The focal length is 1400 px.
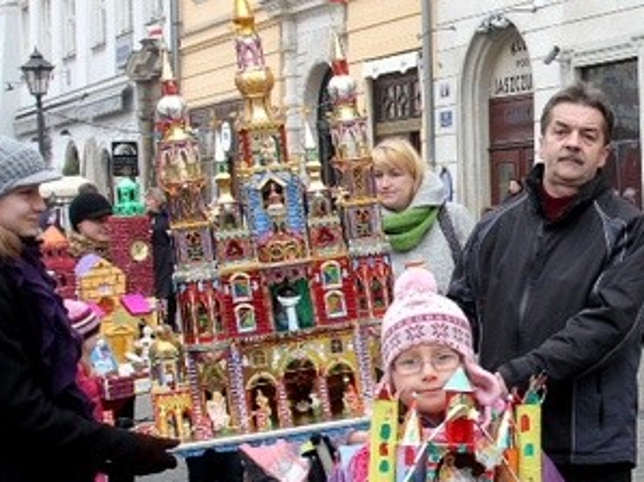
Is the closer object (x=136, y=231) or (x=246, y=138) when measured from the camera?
(x=246, y=138)

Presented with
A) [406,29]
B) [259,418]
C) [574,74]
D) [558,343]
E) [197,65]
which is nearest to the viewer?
[558,343]

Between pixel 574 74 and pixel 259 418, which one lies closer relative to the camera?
pixel 259 418

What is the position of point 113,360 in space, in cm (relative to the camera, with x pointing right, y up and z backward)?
(-109, -63, -756)

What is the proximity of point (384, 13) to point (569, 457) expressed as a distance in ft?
65.5

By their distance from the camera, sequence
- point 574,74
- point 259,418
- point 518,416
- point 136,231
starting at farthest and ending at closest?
point 574,74 > point 136,231 > point 259,418 > point 518,416

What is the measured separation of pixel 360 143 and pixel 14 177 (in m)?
1.88

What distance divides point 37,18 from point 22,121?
4897 millimetres

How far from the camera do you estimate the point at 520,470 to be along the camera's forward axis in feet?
10.7

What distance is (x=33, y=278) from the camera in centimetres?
423

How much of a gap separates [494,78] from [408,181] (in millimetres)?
15773

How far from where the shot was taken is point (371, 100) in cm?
2483

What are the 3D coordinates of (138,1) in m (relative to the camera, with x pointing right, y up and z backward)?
(-4.46, 5.91, -35.41)

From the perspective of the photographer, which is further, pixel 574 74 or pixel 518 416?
pixel 574 74

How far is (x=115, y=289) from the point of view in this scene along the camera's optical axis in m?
7.71

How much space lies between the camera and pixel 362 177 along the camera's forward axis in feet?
18.8

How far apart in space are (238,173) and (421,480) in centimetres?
266

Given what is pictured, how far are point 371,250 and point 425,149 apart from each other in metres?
17.0

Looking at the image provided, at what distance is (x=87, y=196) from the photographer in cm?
835

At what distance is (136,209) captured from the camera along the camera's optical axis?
1174 cm

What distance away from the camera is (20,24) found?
49.1 m

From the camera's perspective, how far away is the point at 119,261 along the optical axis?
9927 mm

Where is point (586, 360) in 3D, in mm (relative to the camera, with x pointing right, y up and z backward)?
(837, -379, -4386)
